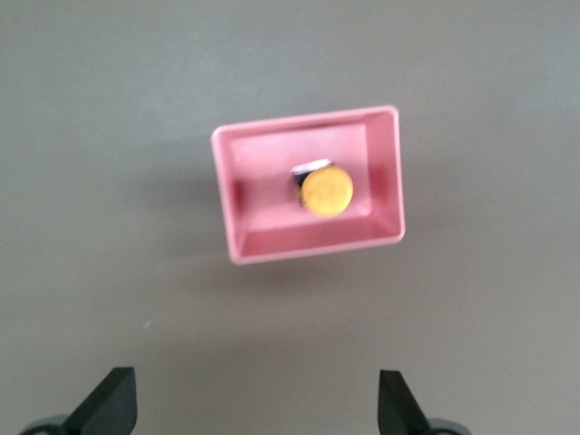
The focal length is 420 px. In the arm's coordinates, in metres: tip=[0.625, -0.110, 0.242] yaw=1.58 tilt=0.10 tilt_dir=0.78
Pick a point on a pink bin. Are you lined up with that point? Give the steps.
Pink bin: pixel (270, 228)
Where the gripper would land: (257, 260)
Gap right in the image: about 0.013 m
Gap up in the image: about 0.016 m
Image right, in the arm's axes = (cos(yaw), sin(yaw)) = (cos(1.58), sin(1.58)) = (-0.009, 1.000)
Image up, in the arm's axes = (-sin(yaw), cos(yaw)) = (-1.000, -0.009)
Move = gap right * image right + gap up * image up = 0.013 * (-0.009, 1.000) + 0.016 * (-1.000, -0.009) = (-0.016, 0.013) m
Target = tip + move = (0.625, -0.110) + (-0.016, 0.013) = (0.609, -0.097) m
Length of the move = sqrt((-0.016)^2 + 0.013^2) = 0.021 m
Lined up (within 0.02 m)? 0.021 >= 0.02, so no
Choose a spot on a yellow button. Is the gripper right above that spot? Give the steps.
Yellow button: pixel (326, 186)
Where the gripper would land: (257, 260)
Gap right in the image: about 0.054 m
Gap up in the image: about 0.063 m
Image right, in the arm's axes = (cos(yaw), sin(yaw)) = (cos(1.58), sin(1.58)) = (-0.009, 1.000)
Image up, in the arm's axes = (-sin(yaw), cos(yaw)) = (-1.000, -0.009)
Move = gap right * image right + gap up * image up = 0.054 * (-0.009, 1.000) + 0.063 * (-1.000, -0.009) = (-0.063, 0.053) m
Target = tip + move = (0.625, -0.110) + (-0.063, 0.053) = (0.562, -0.057) m
Length of the move = sqrt((-0.063)^2 + 0.053^2) = 0.082 m
Lined up (within 0.02 m)? 0.082 >= 0.02, so no
